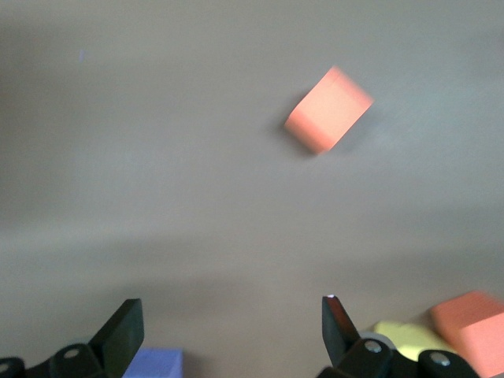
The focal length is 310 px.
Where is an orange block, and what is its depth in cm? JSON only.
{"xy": [336, 102], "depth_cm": 33.5}
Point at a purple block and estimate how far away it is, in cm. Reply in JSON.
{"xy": [151, 362], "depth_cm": 38.0}
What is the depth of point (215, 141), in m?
0.394
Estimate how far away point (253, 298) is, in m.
0.398
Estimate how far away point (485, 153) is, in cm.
39.0
